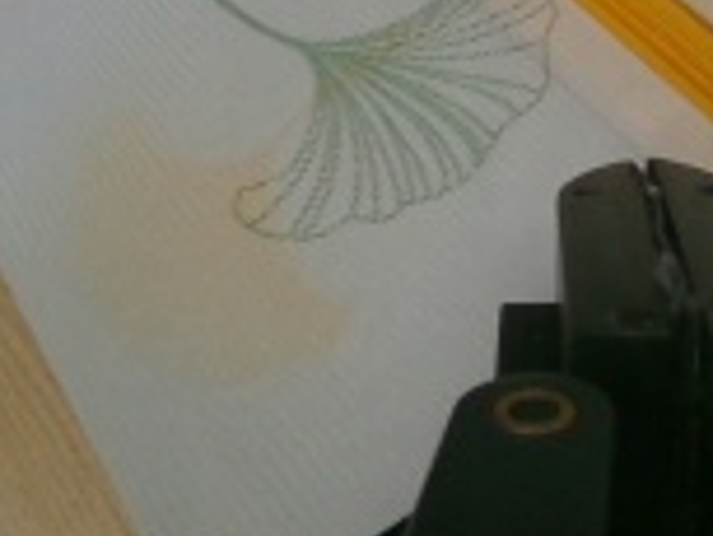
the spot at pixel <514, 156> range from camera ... 139 millimetres
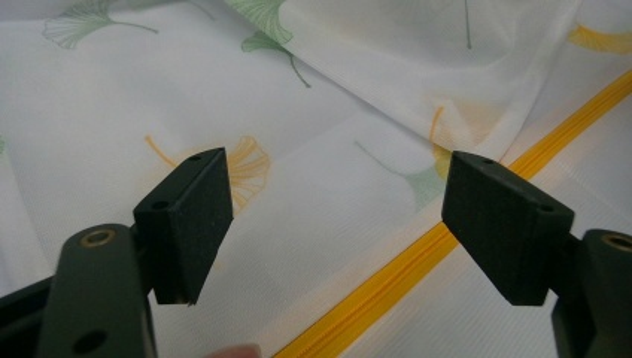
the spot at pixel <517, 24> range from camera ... 220 millimetres
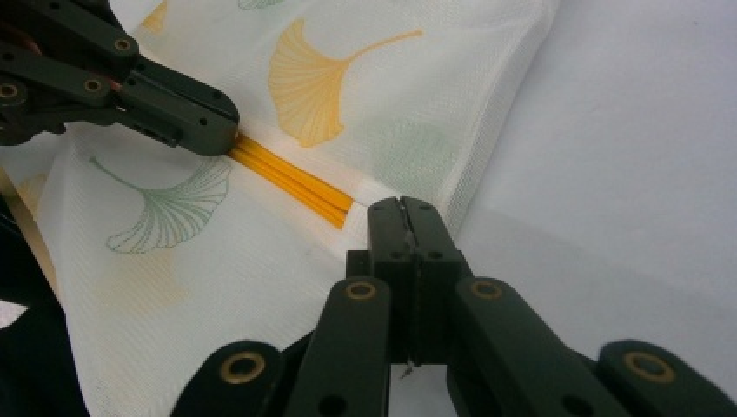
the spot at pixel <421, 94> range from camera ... 133 millimetres
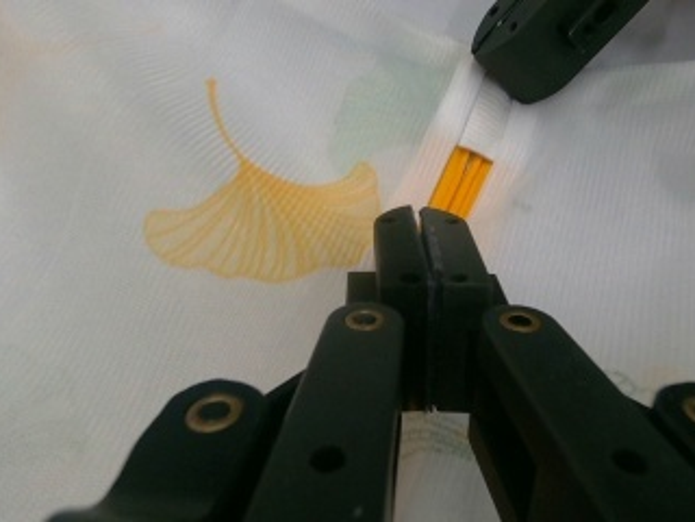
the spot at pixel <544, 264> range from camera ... 114 millimetres
